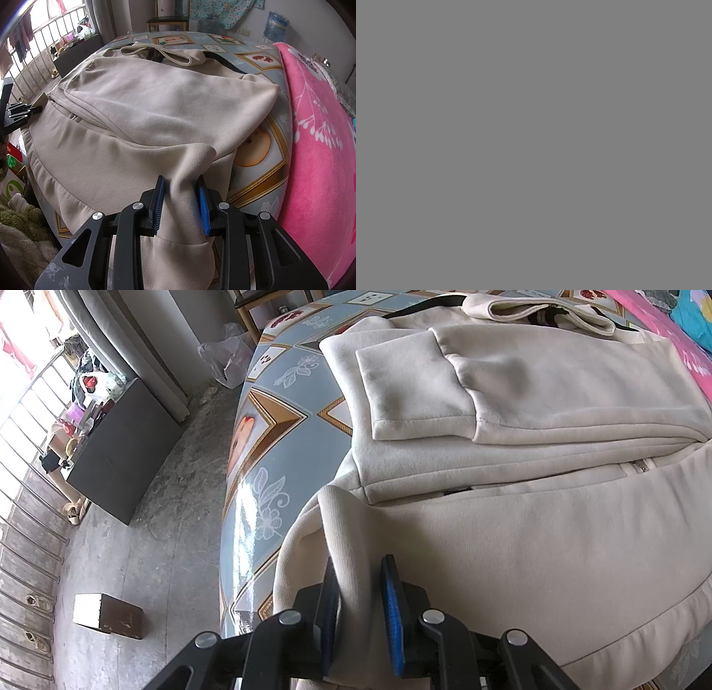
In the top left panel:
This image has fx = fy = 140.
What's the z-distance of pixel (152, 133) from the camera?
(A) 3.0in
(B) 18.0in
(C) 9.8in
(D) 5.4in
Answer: D
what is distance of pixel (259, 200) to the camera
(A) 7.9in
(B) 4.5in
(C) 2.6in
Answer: B
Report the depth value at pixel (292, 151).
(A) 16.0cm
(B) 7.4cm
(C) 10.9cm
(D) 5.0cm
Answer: A
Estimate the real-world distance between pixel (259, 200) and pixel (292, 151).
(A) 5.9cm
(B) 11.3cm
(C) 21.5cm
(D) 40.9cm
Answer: B
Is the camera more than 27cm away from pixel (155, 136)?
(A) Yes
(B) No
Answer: B
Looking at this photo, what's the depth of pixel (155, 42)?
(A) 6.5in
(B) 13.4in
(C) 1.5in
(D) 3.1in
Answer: B
